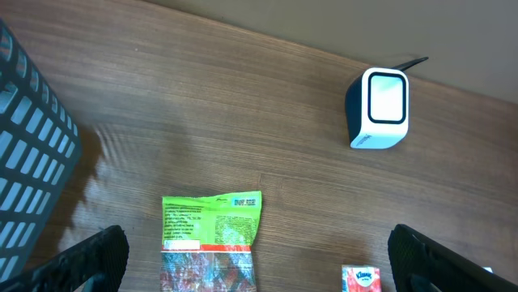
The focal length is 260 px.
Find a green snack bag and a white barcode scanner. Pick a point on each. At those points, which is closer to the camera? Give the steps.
Green snack bag: at (211, 223), depth: about 36.2 cm
White barcode scanner: at (376, 96), depth: about 42.8 cm
Compare the depths: 36.2 < 42.8
Closer to the camera: green snack bag
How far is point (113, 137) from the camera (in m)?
0.404
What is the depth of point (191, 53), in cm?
48.0
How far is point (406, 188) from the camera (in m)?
0.469
